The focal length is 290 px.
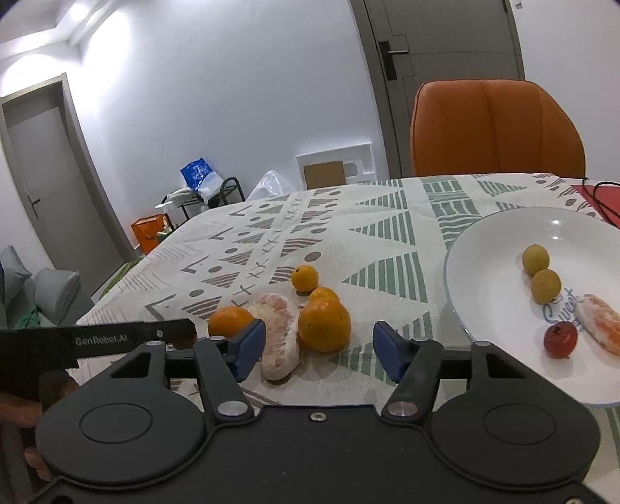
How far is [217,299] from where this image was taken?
281 millimetres

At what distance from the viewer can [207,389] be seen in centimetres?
6.2

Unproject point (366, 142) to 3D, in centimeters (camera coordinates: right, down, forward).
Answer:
(27.5, -65.5, 155.9)

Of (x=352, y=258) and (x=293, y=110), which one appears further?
(x=293, y=110)

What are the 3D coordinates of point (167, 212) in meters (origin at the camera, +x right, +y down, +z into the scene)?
(-1.171, -0.340, 2.004)

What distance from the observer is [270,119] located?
5.323 feet

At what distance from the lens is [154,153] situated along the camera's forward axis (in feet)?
6.34

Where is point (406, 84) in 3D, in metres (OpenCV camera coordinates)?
(0.472, -0.924, 1.308)

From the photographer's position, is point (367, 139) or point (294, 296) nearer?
point (294, 296)

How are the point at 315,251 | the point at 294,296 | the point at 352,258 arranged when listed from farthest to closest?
the point at 315,251 → the point at 352,258 → the point at 294,296

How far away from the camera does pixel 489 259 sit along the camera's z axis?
21.1 cm

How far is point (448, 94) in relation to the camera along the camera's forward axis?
55.7cm

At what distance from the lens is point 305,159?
1.68 metres

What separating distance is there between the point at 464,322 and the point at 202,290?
0.26m

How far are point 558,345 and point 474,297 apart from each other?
7.3 centimetres

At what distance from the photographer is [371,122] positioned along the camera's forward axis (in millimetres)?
1489

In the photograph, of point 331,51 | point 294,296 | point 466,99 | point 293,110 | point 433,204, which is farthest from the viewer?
point 293,110

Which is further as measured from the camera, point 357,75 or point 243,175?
point 243,175

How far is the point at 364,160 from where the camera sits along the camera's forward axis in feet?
5.25

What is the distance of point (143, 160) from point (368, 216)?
7.711ft

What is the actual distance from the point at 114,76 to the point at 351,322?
267.3 centimetres

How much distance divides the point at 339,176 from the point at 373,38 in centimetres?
84.5

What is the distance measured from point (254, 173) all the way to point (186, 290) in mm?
1671
